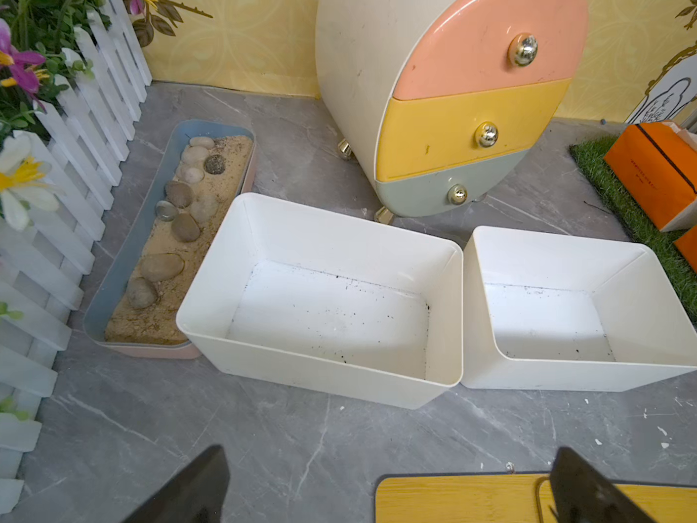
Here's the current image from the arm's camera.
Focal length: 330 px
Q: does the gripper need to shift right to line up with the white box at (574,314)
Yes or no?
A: Yes
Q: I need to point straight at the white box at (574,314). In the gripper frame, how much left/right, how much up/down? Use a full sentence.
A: Move the gripper 23.8 cm to the right and 13.8 cm down.
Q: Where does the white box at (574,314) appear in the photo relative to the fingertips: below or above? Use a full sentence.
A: In the photo, the white box at (574,314) is above the fingertips.
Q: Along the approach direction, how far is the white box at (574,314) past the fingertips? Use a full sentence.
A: Moving straight along its axis, the tool tip reaches the level of the white box at (574,314) after 28.8 cm.
